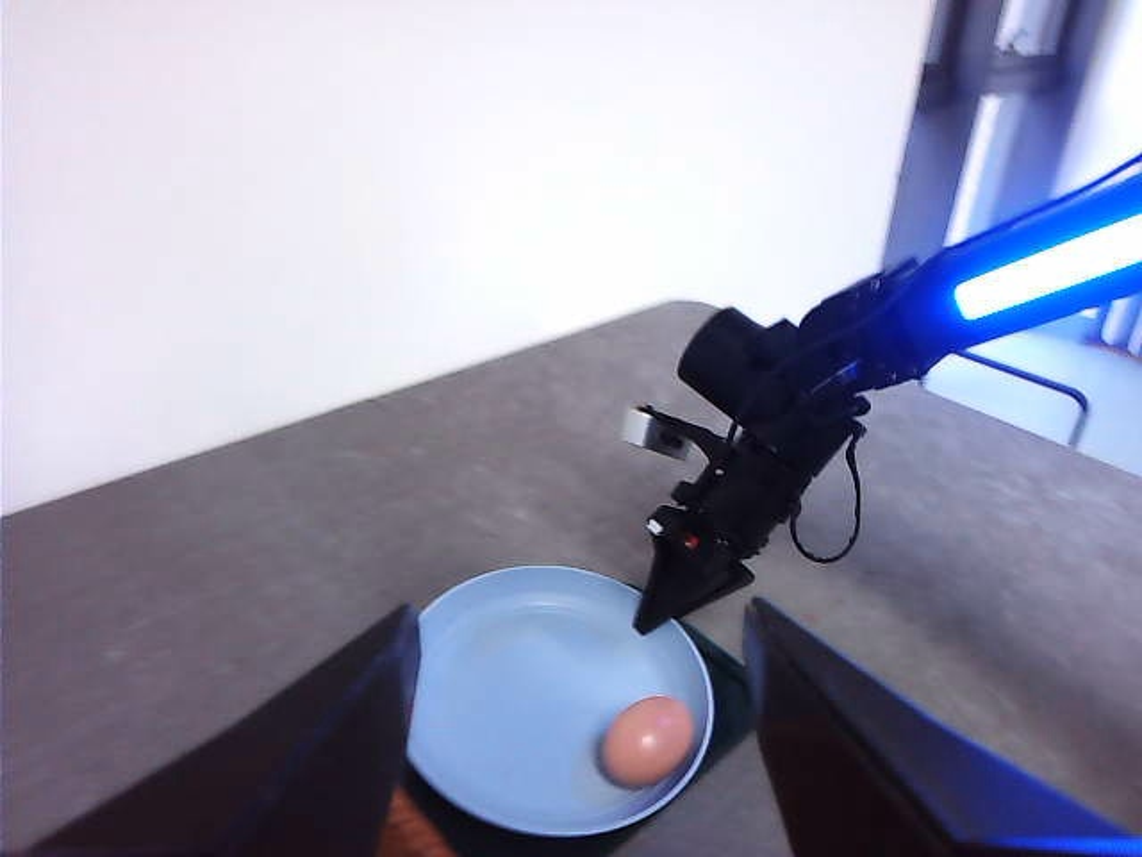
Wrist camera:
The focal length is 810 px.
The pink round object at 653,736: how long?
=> Approximately 6.4 cm
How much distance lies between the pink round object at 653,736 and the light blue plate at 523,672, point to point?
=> Approximately 11.7 cm
